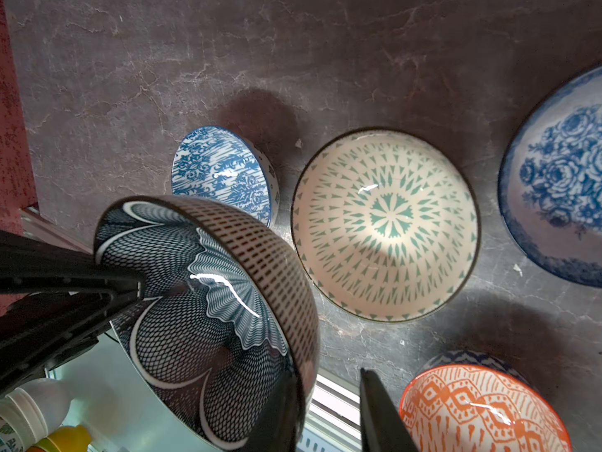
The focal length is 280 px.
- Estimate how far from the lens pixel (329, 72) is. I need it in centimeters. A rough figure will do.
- 25 centimeters
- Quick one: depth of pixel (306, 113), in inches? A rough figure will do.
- 11 inches
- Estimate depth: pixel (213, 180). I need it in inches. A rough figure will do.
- 12 inches
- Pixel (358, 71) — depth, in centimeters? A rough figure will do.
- 24 centimeters
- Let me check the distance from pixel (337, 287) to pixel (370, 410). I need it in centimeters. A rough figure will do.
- 13 centimeters
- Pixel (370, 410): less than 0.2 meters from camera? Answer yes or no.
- Yes
